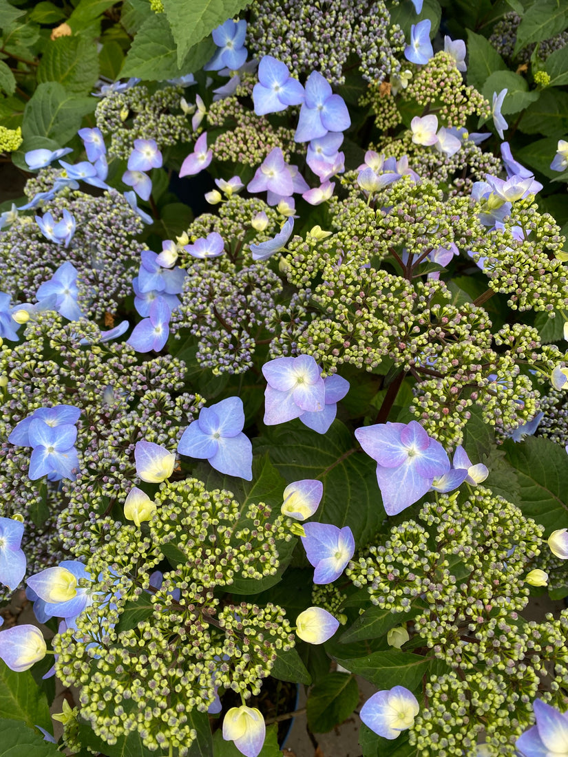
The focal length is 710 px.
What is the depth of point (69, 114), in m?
0.498
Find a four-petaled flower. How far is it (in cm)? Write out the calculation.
Position in the image: (403, 462)
Edge pixels: (384, 424), (421, 497)
Size in the image = √((421 − 384)² + (497 − 424)²) = 82 px
Real size ≈ 3.5 cm
Depth = focal length × real size / size in the image = 710 × 3.5 / 82 = 30.3 cm
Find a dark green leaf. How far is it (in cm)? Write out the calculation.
Position in the image: (332, 471)
Edge pixels: (275, 427), (379, 522)
Size in the image = √((379 − 275)² + (522 − 427)²) = 141 px
Real size ≈ 7.1 cm
Depth = focal length × real size / size in the image = 710 × 7.1 / 141 = 35.8 cm
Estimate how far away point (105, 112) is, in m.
0.466
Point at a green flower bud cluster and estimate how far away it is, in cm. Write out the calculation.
Position in the image: (454, 567)
Edge pixels: (373, 603), (540, 526)
Size in the image = √((540 − 373)² + (603 − 526)²) = 184 px
Real size ≈ 7.5 cm
Depth = focal length × real size / size in the image = 710 × 7.5 / 184 = 28.9 cm
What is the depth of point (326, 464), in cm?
36.2
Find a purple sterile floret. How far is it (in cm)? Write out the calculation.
Position in the image: (220, 438)
Edge pixels: (204, 407), (247, 480)
Size in the image = √((247 − 204)² + (480 − 407)²) = 85 px
Real size ≈ 3.8 cm
Depth = focal length × real size / size in the image = 710 × 3.8 / 85 = 31.7 cm
